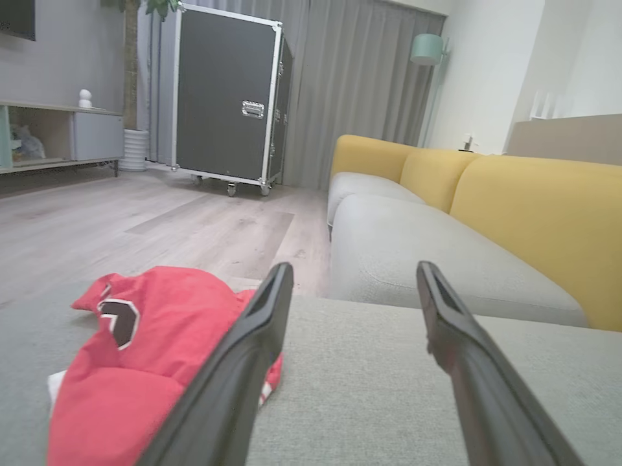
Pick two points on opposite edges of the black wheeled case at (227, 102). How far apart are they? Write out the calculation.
Actual size ~ 73.8 cm
Edges: (175, 97), (278, 107)
Apparent size = sqrt((278 - 175)**2 + (107 - 97)**2) = 103 px
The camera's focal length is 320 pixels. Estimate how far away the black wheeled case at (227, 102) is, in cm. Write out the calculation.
Depth = focal length * actual size / apparent size = 320 * 73.8 / 103 = 229.3 cm
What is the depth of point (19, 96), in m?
1.826
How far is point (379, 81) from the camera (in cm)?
337.2
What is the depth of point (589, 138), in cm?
125.4
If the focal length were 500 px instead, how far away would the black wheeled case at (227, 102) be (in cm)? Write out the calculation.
Depth = focal length * actual size / apparent size = 500 * 73.8 / 103 = 358.3 cm
